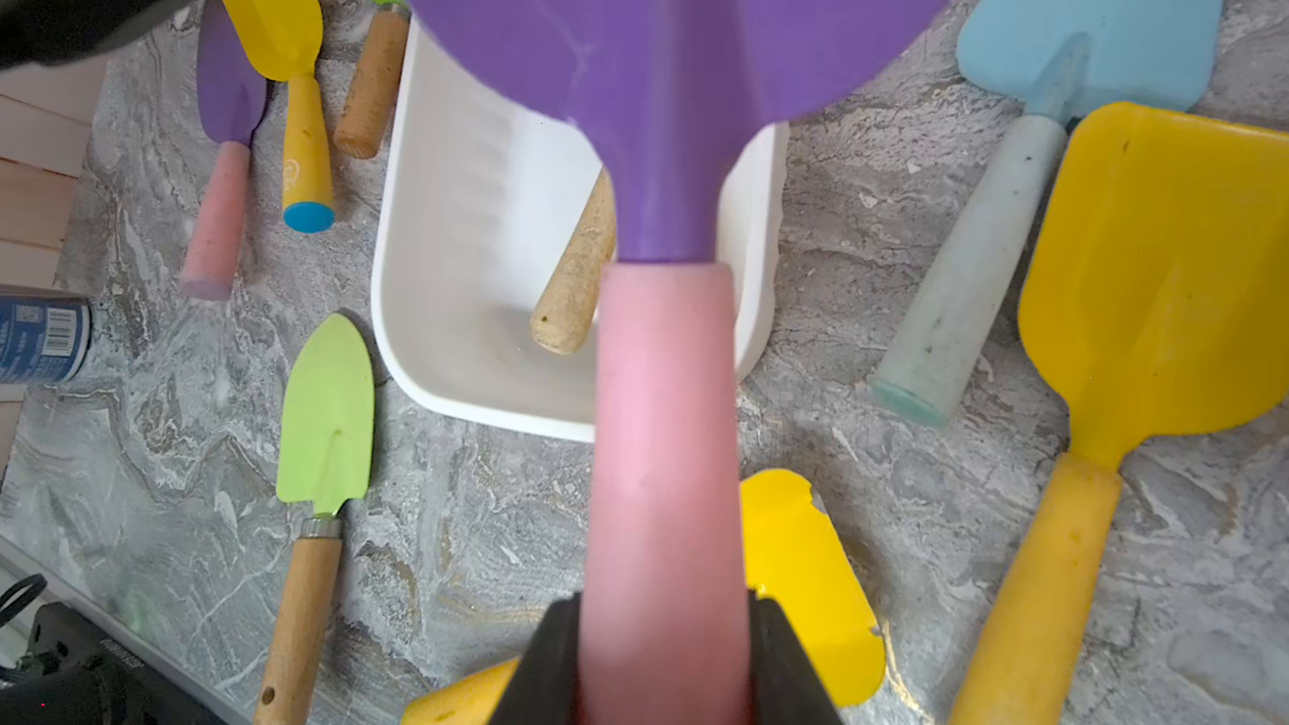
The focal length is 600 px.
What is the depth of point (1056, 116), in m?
0.201
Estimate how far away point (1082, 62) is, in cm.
20.7
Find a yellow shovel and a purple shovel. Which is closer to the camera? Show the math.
Yellow shovel: at (1208, 225), depth ≈ 18.1 cm
Purple shovel: at (226, 79), depth ≈ 41.6 cm
Comparison: 18.1 < 41.6
Closer to the camera: yellow shovel
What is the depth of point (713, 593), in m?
0.068
